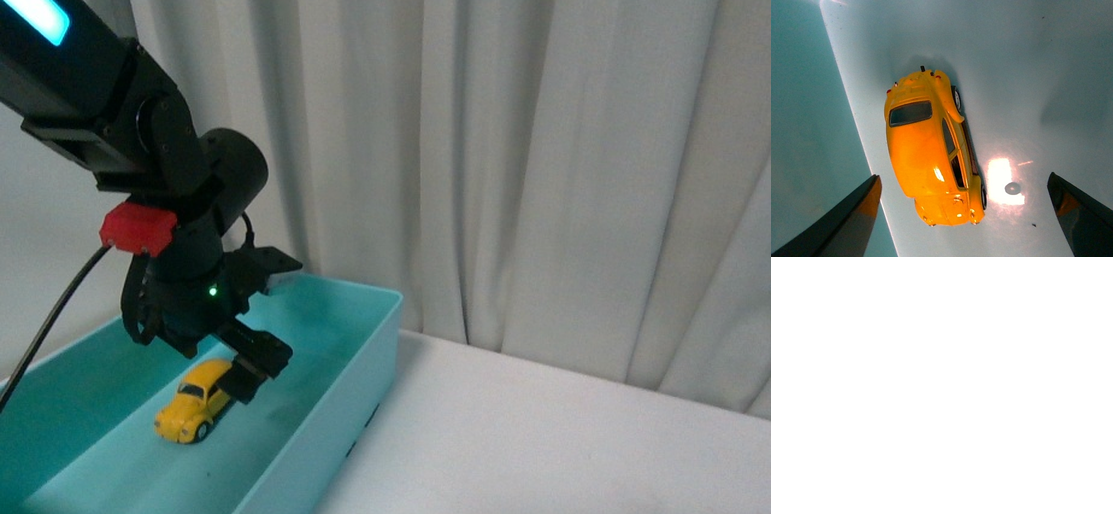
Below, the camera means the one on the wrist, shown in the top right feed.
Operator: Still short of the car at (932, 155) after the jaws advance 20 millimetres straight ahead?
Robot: Nope.
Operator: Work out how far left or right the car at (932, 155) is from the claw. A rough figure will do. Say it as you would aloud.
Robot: Left: fourteen millimetres.
